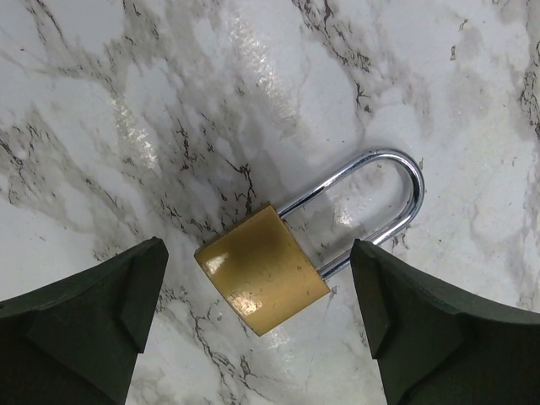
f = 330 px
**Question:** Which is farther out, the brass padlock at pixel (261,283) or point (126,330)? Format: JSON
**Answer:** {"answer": "brass padlock at pixel (261,283)"}

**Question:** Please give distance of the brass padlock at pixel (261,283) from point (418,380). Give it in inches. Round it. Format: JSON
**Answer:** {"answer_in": 4}

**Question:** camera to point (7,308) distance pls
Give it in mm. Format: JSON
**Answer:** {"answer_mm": 75}

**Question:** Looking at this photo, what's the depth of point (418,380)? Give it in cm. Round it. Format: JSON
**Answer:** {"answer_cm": 9}

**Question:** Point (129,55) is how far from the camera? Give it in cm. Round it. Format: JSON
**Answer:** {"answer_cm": 14}

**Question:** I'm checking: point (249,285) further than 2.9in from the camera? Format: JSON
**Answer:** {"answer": true}

